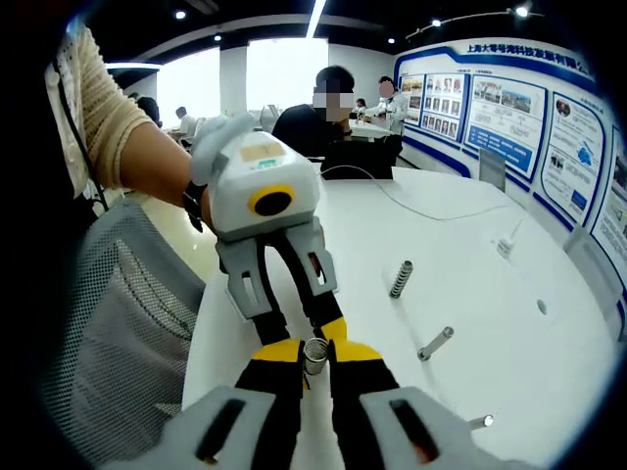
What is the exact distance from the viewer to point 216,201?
4.37 inches

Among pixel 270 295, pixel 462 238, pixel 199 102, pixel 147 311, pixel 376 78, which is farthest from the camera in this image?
pixel 376 78

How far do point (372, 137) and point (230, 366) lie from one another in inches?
84.88

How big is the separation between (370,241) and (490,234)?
35.6 centimetres

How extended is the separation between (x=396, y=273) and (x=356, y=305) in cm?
8.9

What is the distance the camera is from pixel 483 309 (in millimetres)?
228

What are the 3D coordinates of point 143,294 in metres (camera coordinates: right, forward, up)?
(-0.227, 0.192, -0.068)

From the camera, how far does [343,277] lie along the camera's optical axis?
28.3 centimetres

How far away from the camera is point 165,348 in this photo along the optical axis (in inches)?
8.16

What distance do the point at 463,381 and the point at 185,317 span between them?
37.4 cm

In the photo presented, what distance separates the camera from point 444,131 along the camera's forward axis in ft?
7.544

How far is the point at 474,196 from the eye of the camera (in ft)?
1.947

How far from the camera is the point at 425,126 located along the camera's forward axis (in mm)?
2699

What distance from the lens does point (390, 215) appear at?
0.424 meters

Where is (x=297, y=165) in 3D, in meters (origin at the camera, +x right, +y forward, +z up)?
(-0.011, 0.110, 0.043)

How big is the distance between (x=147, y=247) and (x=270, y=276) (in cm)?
17.2

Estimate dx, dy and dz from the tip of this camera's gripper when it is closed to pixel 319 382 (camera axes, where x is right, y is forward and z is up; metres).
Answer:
(-0.002, 0.044, -0.075)

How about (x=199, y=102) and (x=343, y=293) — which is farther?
(x=199, y=102)

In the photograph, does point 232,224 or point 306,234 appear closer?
point 232,224

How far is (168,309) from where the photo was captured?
221mm

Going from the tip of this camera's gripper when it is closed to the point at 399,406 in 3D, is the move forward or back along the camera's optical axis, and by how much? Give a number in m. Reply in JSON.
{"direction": "back", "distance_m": 0.081}

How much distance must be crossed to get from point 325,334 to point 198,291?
0.665 ft

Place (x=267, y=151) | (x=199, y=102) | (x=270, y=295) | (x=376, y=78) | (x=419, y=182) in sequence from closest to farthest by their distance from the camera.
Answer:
(x=267, y=151)
(x=270, y=295)
(x=419, y=182)
(x=199, y=102)
(x=376, y=78)

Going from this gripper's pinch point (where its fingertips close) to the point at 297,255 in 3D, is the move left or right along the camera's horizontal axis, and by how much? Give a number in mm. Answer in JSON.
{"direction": "left", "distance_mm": 19}

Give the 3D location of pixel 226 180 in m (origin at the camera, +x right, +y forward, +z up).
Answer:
(-0.049, 0.100, 0.033)

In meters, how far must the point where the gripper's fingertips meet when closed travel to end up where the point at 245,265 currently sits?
0.074

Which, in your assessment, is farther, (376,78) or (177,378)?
(376,78)
